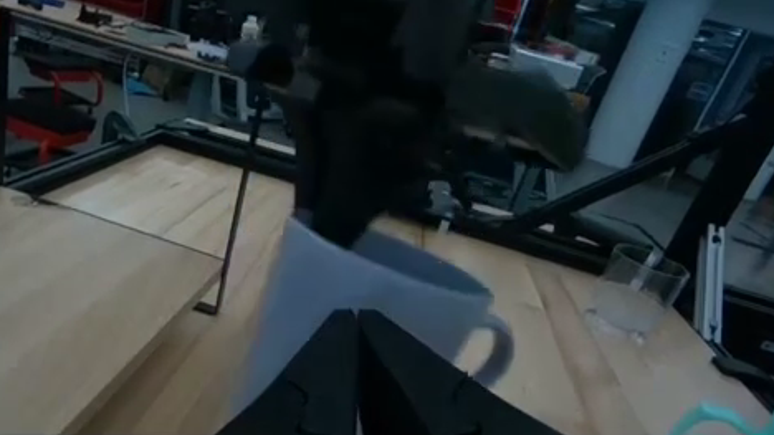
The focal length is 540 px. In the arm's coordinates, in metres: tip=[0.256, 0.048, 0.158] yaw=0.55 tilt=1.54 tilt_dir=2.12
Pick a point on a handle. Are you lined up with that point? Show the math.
Handle: at (708, 412)
Going straight down, the gripper lands: below the image
Offset right in the image ≈ 0.256 m
Offset up in the image ≈ 0.165 m
Image right, in the arm's axes = (cos(yaw), sin(yaw)) = (cos(0.55), sin(0.55)) = (0.853, 0.523)
Image up, in the arm's axes = (-sin(yaw), cos(yaw)) = (-0.523, 0.853)
Move = offset right · image right + offset up · image up = 0.256 · (0.853, 0.523) + 0.165 · (-0.523, 0.853) = (0.132, 0.275) m
New position = tip + move = (0.256, 0.048) + (0.132, 0.275) = (0.388, 0.323) m
Length of the move = √(0.132² + 0.275²) = 0.305 m
Lined up (within 0.02 m)? 0.305 ≥ 0.02, so no
